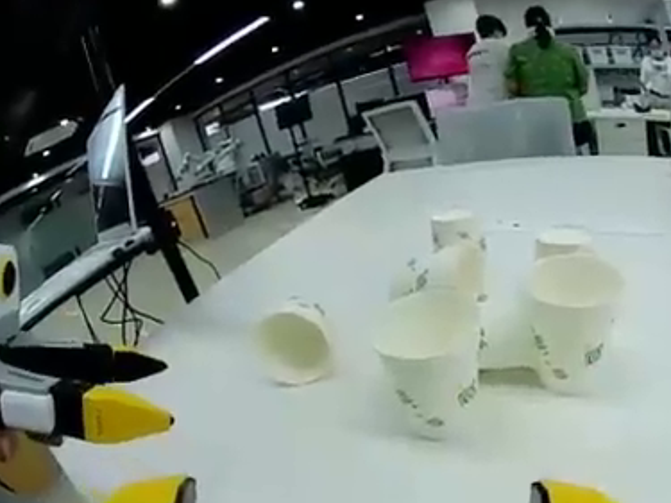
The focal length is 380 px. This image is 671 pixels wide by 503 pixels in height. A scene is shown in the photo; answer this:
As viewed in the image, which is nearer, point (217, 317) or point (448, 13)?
point (217, 317)

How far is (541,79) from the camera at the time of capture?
6.097ft

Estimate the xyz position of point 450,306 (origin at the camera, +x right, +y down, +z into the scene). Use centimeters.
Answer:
(7.6, 3.6, 24.1)

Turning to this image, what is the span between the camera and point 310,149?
5.321 meters

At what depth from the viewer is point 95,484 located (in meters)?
0.260

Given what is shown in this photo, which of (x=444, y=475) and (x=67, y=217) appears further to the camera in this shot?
(x=67, y=217)

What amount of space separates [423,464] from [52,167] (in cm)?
640.1

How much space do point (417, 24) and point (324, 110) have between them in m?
1.887

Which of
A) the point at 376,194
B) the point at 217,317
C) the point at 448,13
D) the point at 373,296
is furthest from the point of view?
the point at 448,13

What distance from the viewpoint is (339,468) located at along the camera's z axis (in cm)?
23.2

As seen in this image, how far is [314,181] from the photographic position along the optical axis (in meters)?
5.215

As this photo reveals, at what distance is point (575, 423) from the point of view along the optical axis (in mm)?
198

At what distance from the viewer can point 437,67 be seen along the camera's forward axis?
2.609 metres

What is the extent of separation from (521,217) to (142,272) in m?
4.609

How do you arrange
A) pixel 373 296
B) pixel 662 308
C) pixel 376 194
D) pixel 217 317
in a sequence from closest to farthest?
pixel 662 308
pixel 373 296
pixel 217 317
pixel 376 194

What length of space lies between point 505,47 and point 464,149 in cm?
149.9

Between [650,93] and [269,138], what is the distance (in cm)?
500.6

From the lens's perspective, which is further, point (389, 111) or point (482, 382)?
point (389, 111)

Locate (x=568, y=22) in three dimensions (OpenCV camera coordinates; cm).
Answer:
(268.3, -291.7, 329.0)

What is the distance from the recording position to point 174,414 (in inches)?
13.47

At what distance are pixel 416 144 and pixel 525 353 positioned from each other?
81.14 inches

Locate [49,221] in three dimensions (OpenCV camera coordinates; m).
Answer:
(-4.290, -0.627, 4.453)

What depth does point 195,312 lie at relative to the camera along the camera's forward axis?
596 millimetres
